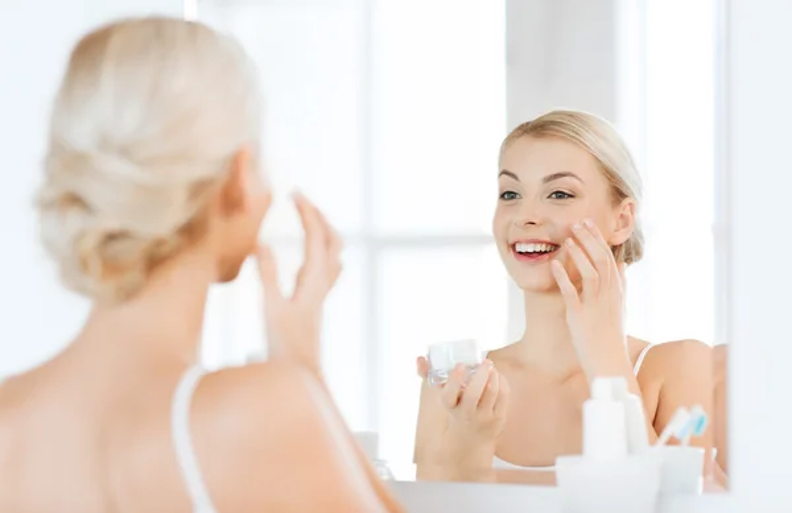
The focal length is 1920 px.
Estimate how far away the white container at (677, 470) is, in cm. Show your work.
Edge pixels: (651, 451), (704, 451)
Actual span parallel to the image plane ≈ 5.9 cm
Span in pixels = 704 - 651 = 53 px
Distance = focal length × actual span / span in pixels = 1920 × 5.9 / 53 = 213.7 cm
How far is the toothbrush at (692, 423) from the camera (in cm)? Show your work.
Edge pixels: (703, 408), (682, 445)
Actual span parallel to the image plane ≈ 4.6 cm
Span in pixels = √((703 - 682)² + (445 - 408)²) = 43 px
Distance = focal length × actual span / span in pixels = 1920 × 4.6 / 43 = 205.4 cm
